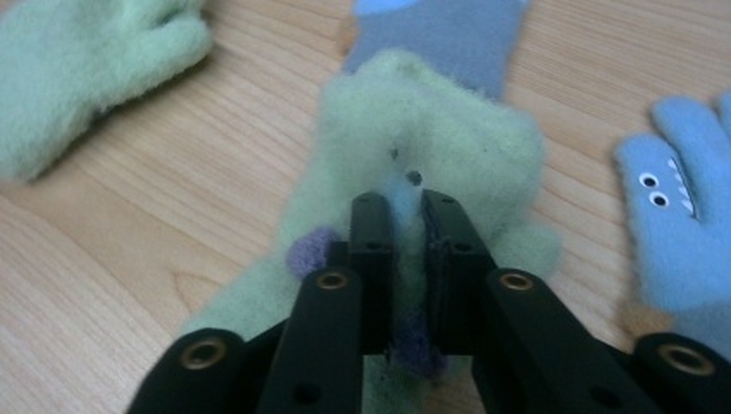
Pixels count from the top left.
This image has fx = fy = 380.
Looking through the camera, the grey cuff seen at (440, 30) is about 14 centimetres away.
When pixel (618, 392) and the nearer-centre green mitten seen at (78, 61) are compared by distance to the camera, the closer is pixel (618, 392).
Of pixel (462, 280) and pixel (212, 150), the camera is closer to pixel (462, 280).
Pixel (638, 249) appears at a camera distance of 11 centimetres.
